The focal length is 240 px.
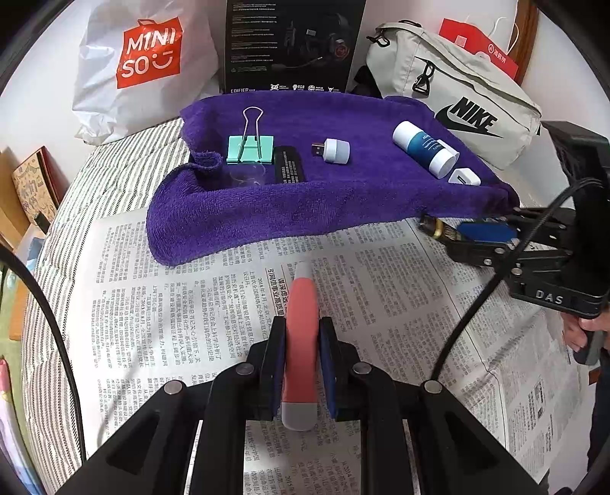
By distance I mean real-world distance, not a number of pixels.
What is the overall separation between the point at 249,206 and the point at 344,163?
11.5 cm

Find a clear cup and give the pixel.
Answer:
(248, 177)

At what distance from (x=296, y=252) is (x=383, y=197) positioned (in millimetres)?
72

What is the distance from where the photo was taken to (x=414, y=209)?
17.1cm

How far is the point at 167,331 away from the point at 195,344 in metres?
0.019

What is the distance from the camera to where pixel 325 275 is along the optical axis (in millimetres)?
147

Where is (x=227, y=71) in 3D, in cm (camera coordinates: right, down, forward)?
(-11.5, -29.9, 25.7)

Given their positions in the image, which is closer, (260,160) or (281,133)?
(260,160)

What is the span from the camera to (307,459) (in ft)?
0.279

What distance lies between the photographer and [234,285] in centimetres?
13.7

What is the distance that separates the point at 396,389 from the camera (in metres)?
0.069

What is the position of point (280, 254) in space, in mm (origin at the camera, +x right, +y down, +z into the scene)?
(-14, -6, 152)

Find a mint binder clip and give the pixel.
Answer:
(250, 147)

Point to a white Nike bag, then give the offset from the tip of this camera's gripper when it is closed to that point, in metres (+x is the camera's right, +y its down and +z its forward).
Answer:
(458, 95), offset (0.258, -0.313, 0.113)

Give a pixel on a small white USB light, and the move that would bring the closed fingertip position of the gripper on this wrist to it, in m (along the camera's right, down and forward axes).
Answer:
(336, 150), offset (0.031, -0.136, 0.060)

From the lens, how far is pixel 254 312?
129mm

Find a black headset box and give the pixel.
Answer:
(290, 42)

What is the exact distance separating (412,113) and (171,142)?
13.65 inches

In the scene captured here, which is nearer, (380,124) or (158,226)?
(158,226)

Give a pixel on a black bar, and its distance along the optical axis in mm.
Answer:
[289, 165], 180 mm

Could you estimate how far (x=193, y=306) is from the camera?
0.412ft

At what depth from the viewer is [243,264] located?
0.145m

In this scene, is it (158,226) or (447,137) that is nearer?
(158,226)
